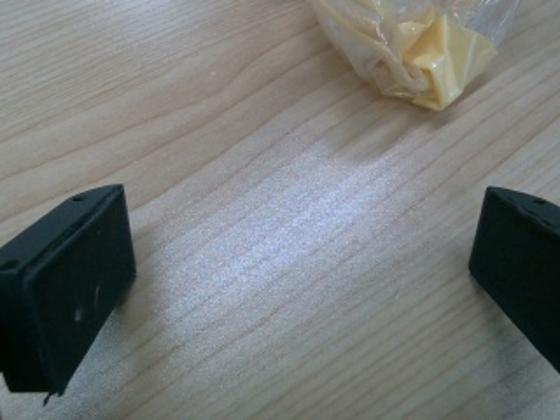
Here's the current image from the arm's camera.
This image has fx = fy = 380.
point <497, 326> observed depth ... 0.095 m
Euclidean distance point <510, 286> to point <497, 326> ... 0.025 m
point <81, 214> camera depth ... 0.073 m
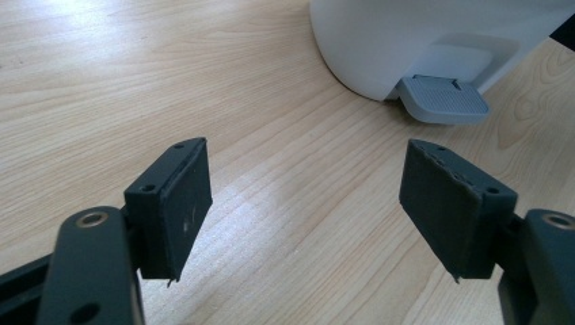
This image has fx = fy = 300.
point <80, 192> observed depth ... 0.155 m
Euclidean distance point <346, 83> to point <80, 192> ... 0.201 m
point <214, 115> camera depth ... 0.203 m
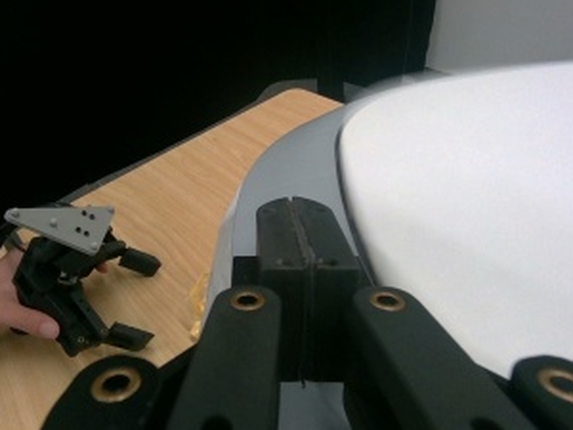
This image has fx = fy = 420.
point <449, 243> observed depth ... 0.111 m
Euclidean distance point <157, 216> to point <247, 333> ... 0.483 m
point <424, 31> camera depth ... 1.785 m
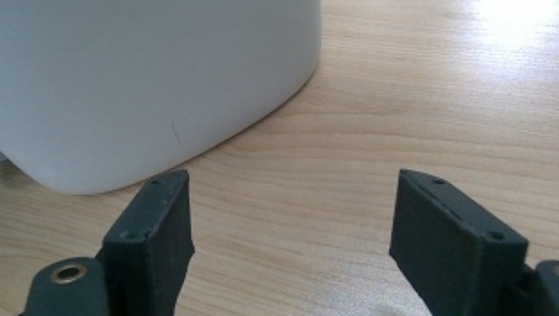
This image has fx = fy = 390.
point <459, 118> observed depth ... 0.180 m
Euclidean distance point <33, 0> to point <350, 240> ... 0.133 m
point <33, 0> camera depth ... 0.114 m
